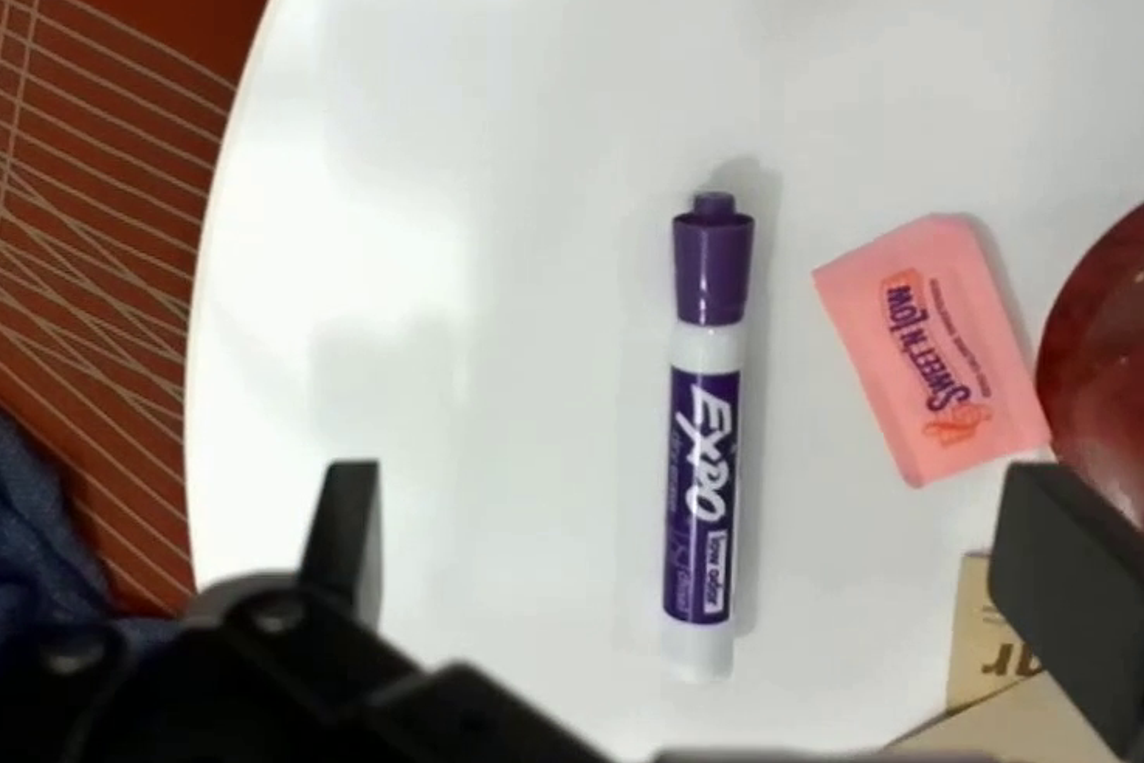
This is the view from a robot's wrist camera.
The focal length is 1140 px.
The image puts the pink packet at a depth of 26.2 cm.
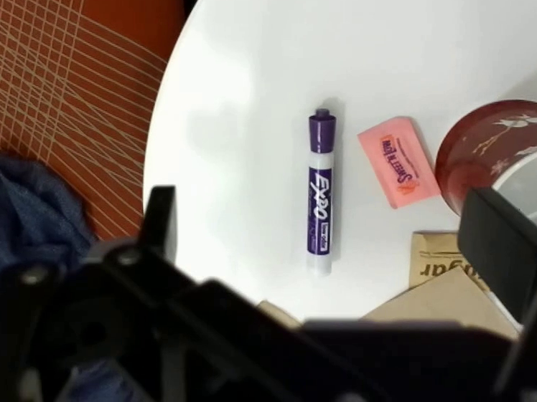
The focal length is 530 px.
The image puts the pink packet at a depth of 35.6 cm.
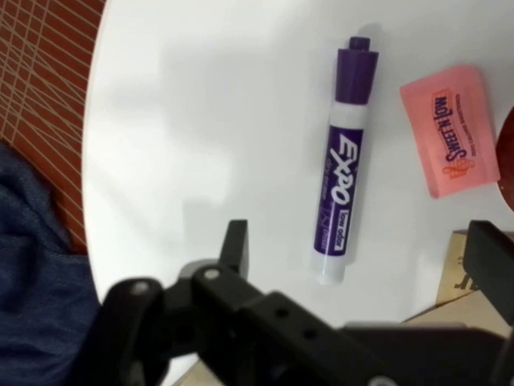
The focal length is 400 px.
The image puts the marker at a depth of 17.4 cm.
